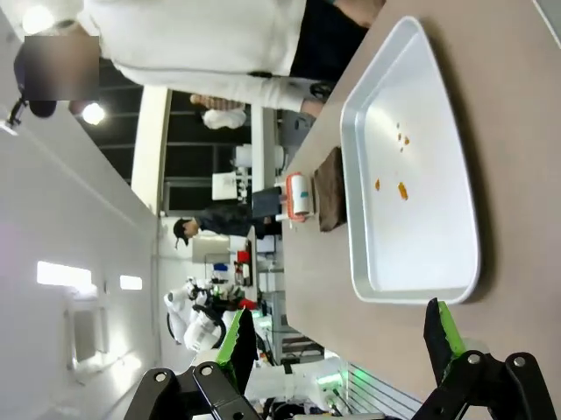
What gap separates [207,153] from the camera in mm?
6736

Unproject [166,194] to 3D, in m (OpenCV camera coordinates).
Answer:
(-2.310, -0.529, 6.504)

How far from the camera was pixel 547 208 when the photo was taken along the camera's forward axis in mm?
185

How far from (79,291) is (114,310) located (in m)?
1.003

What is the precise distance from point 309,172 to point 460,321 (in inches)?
25.77

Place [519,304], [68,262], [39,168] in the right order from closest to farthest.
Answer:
[519,304] → [39,168] → [68,262]

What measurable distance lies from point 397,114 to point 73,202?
3201mm

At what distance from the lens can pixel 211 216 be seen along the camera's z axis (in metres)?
2.923

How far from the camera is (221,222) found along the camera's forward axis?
2.909 metres

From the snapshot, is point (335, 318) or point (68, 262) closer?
point (335, 318)

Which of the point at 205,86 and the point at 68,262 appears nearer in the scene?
the point at 205,86

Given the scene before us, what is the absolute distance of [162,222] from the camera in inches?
244.52

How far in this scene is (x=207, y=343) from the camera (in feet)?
3.824

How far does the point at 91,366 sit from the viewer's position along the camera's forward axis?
9.016 ft

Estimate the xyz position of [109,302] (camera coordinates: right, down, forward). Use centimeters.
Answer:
(-206.2, 102.3, 350.1)

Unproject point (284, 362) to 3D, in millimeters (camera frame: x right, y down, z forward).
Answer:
(64, 1098, 2288)

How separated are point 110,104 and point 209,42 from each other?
6831mm

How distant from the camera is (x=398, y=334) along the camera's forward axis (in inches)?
16.47

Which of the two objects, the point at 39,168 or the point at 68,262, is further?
the point at 68,262

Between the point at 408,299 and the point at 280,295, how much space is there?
235.7cm

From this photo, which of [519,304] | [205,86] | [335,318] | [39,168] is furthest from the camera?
[39,168]

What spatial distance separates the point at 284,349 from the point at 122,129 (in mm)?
5802

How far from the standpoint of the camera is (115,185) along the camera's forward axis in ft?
13.091
